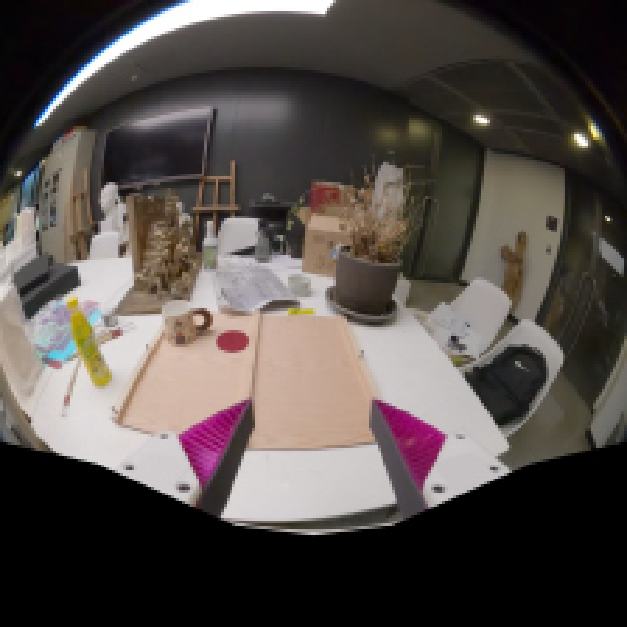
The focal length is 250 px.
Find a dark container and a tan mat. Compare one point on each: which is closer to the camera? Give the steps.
Dark container: at (261, 250), depth ≈ 118.1 cm
Tan mat: at (312, 379), depth ≈ 55.4 cm
Depths: 55.4 < 118.1
Closer to the camera: tan mat
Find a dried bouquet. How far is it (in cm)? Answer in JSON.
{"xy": [376, 222], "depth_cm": 81.0}
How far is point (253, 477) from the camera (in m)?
0.33
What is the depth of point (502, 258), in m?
2.84
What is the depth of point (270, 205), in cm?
209.7
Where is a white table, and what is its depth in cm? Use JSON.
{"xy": [309, 482], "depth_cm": 33.3}
